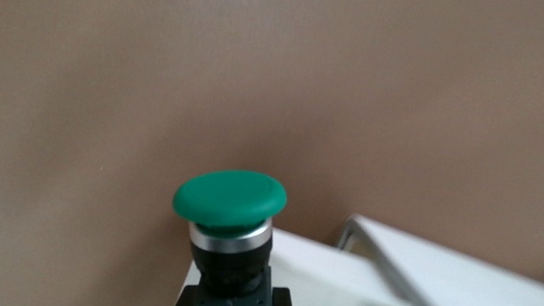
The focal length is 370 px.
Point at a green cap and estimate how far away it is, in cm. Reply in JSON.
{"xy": [232, 199], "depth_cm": 12.9}
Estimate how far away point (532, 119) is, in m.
0.352
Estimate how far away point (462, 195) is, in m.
0.369
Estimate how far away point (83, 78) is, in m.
0.307
